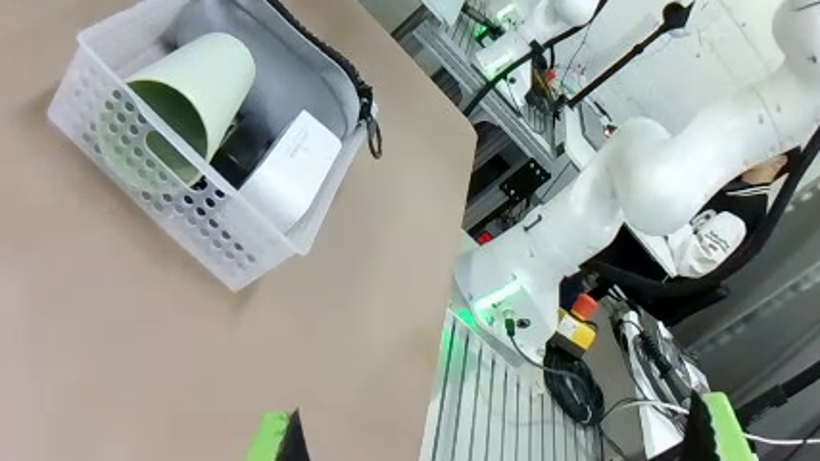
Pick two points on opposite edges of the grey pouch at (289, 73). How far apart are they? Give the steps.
True span ~ 10.3 cm
Edge pixels: (243, 121), (321, 42)
Apparent span = sqrt((321 - 243)**2 + (121 - 42)**2) = 111 px
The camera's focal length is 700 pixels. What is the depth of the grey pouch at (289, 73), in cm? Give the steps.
Distance = focal length * true span / apparent span = 700 * 10.3 / 111 = 65.0 cm
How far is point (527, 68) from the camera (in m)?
2.175
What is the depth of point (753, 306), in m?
3.433
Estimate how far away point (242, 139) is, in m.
0.608
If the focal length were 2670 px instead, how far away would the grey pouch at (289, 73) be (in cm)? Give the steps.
Distance = focal length * true span / apparent span = 2670 * 10.3 / 111 = 247.8 cm
